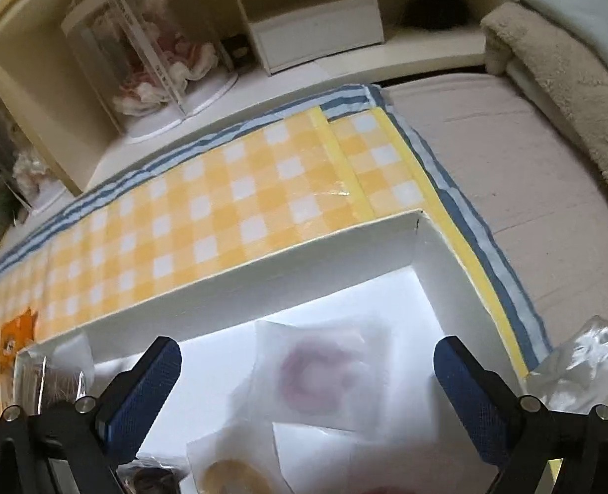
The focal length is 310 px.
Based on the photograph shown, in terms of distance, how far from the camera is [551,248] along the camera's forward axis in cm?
17.1

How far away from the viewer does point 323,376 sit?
153mm

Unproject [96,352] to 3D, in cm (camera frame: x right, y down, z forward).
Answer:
(-15.1, 7.6, 17.7)

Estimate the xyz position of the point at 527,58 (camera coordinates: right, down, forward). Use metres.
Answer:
(0.223, -0.190, 0.202)

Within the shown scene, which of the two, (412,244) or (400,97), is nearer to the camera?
(412,244)

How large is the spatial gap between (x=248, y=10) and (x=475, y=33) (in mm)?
341

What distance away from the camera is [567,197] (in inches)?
7.38

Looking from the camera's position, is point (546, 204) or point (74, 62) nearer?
point (546, 204)

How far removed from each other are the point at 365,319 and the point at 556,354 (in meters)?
0.124

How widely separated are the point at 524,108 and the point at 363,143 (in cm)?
21.3

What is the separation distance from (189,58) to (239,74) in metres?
0.088

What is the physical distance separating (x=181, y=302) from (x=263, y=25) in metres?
0.332

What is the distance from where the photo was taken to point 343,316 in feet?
0.552

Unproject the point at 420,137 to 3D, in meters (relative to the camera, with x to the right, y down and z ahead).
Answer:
(0.103, -0.097, 0.245)

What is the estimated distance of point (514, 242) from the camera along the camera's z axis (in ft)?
0.596

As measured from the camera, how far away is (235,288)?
158 millimetres

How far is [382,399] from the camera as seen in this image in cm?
14.0

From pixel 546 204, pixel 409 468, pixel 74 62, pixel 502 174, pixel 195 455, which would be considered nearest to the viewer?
pixel 409 468

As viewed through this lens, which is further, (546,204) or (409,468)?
(546,204)

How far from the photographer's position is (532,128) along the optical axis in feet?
0.767

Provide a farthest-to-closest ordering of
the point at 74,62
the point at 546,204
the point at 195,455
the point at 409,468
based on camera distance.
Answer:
1. the point at 74,62
2. the point at 546,204
3. the point at 195,455
4. the point at 409,468

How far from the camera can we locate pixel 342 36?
330 millimetres

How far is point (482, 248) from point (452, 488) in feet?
0.486
